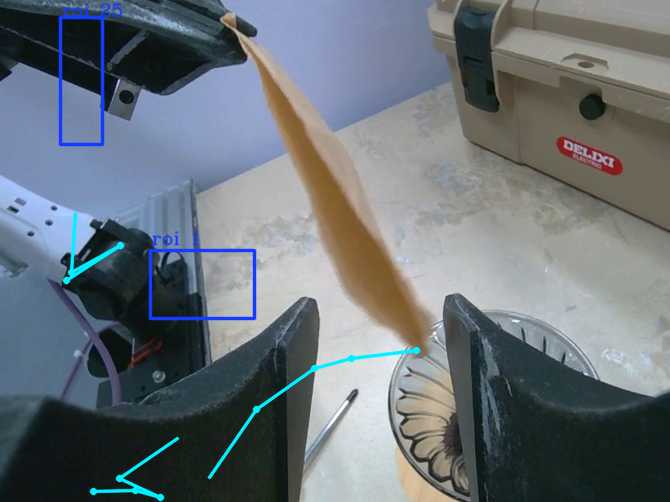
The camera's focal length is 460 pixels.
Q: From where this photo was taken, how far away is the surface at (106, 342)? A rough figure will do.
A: 23 in
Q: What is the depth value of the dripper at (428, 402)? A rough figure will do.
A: 10 in
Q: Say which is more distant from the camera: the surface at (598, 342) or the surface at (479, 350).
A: the surface at (598, 342)
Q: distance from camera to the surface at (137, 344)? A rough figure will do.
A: 22 in
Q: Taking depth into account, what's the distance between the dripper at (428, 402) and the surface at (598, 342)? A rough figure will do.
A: 9 in
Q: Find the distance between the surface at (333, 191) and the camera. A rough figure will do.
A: 6 in
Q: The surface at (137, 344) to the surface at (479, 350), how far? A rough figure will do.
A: 21 in
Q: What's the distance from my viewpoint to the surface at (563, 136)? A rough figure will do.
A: 18 in
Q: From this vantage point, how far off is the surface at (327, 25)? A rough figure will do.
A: 26 in
